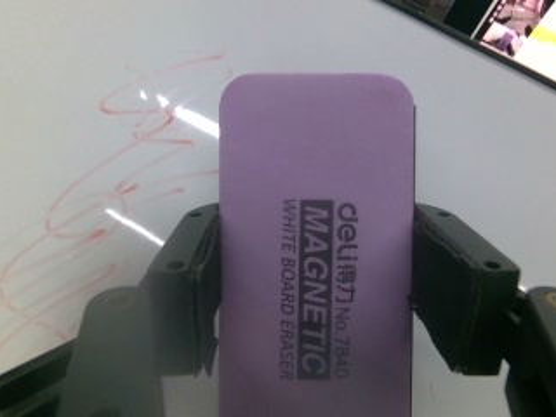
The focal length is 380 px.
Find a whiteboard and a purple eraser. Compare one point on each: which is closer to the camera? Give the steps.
Whiteboard: at (68, 91), depth ≈ 15.3 cm
Purple eraser: at (318, 127), depth ≈ 8.7 cm
Comparison: 8.7 < 15.3
Answer: purple eraser
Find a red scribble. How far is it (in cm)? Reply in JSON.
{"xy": [32, 296], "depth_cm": 13.9}
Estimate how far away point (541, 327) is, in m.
0.059
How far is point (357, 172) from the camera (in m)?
0.087
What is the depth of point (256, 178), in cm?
8.7
